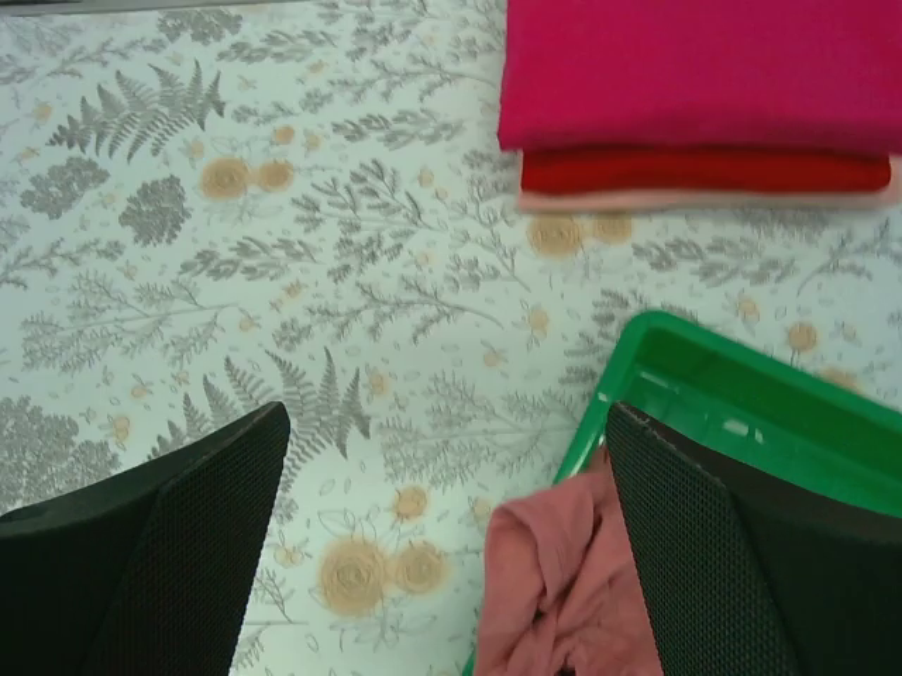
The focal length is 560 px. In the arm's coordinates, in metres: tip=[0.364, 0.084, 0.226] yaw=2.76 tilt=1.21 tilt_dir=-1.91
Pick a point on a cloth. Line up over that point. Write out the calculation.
Cloth: at (565, 606)
Going straight down, the gripper lands at: (484, 484)
Error right in the picture: about 0.041 m
Error up in the picture: about -0.063 m
Picture right, in the arm's axes = (cos(yaw), sin(yaw)) = (cos(2.76), sin(2.76)) = (-0.928, 0.372)
Picture up, in the arm's axes = (-sin(yaw), cos(yaw)) = (-0.372, -0.928)
Move = error right * picture right + error up * picture up = 0.041 * (-0.928, 0.372) + (-0.063) * (-0.372, -0.928) = (-0.015, 0.074) m
Goal = tip + move = (0.364, 0.084) + (-0.015, 0.074) = (0.349, 0.158) m
Length of the move = sqrt((-0.015)^2 + 0.074^2) = 0.076 m
Lined up before the move (within 0.02 m)? 0.076 >= 0.02, so no
